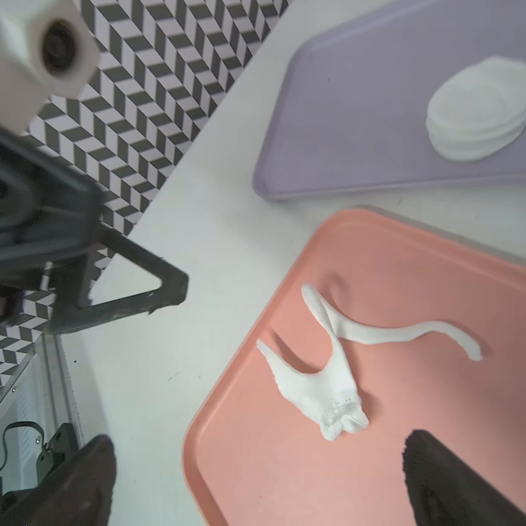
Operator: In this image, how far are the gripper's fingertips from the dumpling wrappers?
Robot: 25.0 centimetres.
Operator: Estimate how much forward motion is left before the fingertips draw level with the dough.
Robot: 9.7 centimetres.
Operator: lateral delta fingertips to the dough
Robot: Right 6.5 centimetres.
